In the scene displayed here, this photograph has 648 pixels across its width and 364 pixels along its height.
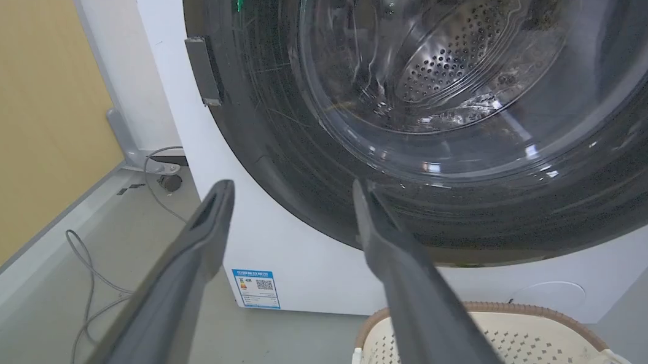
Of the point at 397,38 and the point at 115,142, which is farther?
the point at 115,142

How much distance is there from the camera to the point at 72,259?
71.7 cm

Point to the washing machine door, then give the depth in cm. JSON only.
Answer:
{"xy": [277, 159], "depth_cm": 32.0}

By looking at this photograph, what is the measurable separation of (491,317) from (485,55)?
1.091ft

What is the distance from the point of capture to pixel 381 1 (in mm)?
293

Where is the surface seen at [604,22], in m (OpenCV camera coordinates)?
(0.259, -0.148, 0.276)

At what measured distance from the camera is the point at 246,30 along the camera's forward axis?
255mm

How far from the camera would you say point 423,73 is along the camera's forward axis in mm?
340

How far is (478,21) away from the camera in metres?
0.306

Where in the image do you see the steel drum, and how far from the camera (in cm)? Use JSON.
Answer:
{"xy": [450, 55], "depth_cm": 32.8}

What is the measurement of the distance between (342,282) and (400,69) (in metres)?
0.325

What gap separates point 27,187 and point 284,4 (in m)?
0.793

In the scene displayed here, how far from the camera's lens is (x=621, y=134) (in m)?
0.291

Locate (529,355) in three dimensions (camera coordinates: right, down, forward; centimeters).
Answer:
(28.0, 23.7, 42.7)

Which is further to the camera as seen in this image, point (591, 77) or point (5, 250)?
point (5, 250)

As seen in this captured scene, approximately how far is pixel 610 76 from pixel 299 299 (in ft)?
1.639

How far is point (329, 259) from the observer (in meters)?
0.451

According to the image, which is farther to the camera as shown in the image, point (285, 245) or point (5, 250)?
point (5, 250)

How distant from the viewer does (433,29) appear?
1.029 feet
